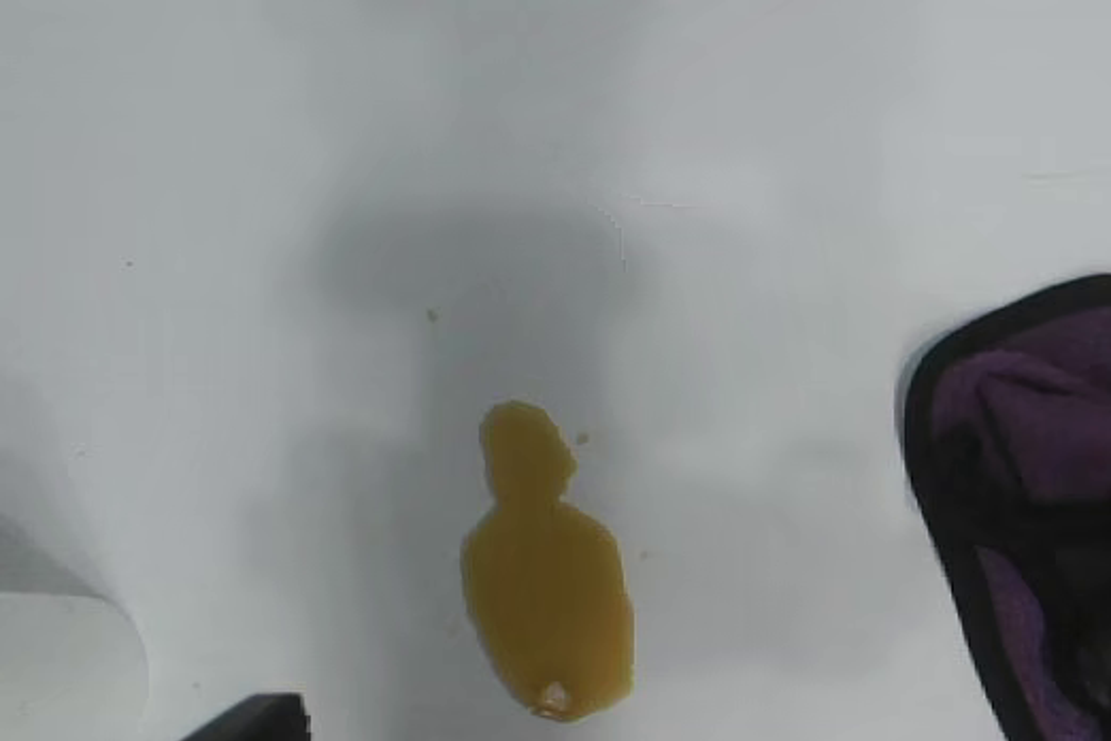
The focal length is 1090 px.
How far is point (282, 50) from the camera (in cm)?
33.5
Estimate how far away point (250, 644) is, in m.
0.31
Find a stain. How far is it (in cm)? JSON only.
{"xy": [550, 612], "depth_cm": 28.7}
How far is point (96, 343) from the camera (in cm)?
34.0
